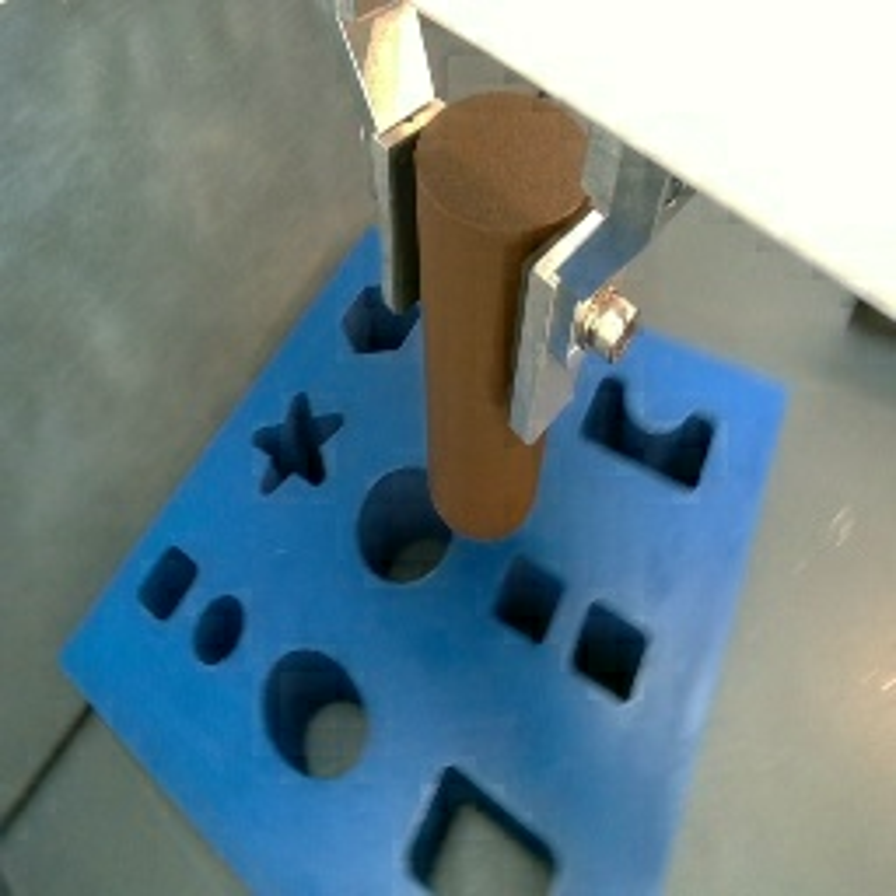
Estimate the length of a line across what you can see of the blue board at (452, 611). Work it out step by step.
Actual size ≈ 23.3 cm
Opposite edges: (163, 511), (708, 701)
Size in pixels = sqrt((708 - 163)^2 + (701 - 511)^2) = 577 px
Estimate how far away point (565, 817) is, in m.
0.174
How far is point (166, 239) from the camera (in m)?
0.295
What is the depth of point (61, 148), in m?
0.272
